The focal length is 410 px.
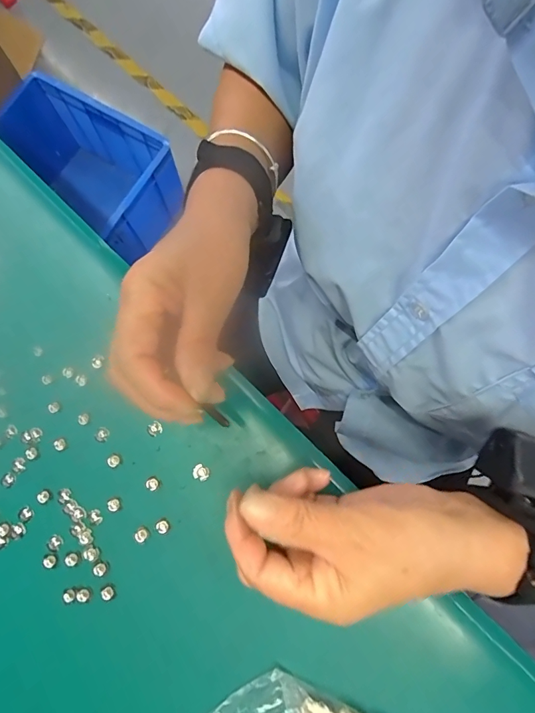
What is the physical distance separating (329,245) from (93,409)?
0.656 ft

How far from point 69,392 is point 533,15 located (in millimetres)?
311

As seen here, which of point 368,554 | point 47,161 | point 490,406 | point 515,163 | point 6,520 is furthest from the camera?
point 47,161

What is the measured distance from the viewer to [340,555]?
19.7 cm

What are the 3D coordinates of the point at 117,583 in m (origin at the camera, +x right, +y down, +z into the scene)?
(-0.098, 0.149, 0.267)

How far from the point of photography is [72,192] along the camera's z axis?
1.144 meters

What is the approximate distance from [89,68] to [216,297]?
4.764ft

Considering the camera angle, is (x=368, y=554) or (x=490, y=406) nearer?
(x=368, y=554)

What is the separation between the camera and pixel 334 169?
0.240m

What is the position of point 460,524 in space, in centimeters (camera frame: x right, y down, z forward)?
(9.7, 8.4, 20.3)

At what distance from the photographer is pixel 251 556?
0.671 ft

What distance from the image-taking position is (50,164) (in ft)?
3.734

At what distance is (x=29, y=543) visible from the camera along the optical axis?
0.896 feet

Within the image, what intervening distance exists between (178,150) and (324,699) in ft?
4.425

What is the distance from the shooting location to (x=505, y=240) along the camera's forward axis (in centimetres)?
18.7

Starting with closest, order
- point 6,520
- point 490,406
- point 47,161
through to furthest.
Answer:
point 490,406, point 6,520, point 47,161

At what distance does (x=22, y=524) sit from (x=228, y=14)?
37.2 cm

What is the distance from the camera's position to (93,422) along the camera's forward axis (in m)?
0.288

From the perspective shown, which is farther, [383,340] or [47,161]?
[47,161]

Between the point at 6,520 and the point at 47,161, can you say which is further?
the point at 47,161

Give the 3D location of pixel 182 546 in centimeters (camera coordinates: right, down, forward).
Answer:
(-5.6, 12.6, 27.0)

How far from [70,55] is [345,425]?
1.443m

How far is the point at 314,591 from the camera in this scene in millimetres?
196
